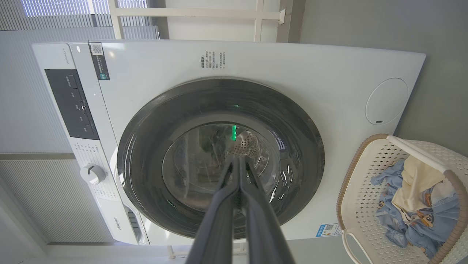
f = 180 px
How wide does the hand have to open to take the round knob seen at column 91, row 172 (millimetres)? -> ~50 mm
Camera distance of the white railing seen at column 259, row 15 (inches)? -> ~37.8 in
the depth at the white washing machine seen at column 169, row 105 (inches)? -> ~12.7 in
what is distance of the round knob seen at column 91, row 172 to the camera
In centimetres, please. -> ~41.6 cm
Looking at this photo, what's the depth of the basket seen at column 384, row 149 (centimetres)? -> ~38.1 cm
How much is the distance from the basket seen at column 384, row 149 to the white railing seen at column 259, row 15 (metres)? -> ~0.893 m
